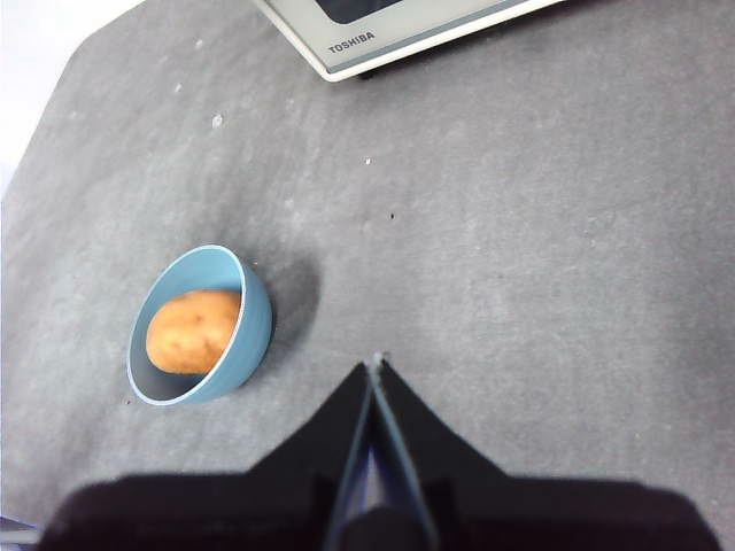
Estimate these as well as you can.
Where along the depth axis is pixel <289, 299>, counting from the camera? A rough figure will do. It's 402 mm away.
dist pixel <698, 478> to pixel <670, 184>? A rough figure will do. I'd say 149 mm.
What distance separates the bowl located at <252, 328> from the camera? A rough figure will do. Roughly 352 mm.
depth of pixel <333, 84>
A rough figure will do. Somewhere near 482 mm.
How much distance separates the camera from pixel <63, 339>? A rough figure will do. Roughly 560 mm from the viewpoint.
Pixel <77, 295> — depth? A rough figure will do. 581 mm from the camera.
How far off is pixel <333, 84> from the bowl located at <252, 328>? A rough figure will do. ~254 mm
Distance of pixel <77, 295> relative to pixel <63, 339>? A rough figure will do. About 51 mm, straight-line.
